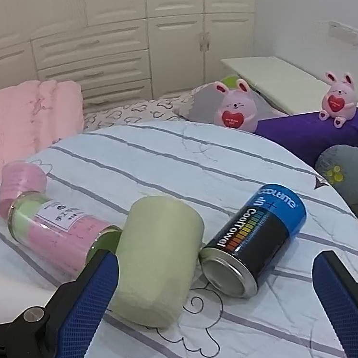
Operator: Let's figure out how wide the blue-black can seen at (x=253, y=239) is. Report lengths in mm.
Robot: 58
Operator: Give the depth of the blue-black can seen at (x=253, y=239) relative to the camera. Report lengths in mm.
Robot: 250
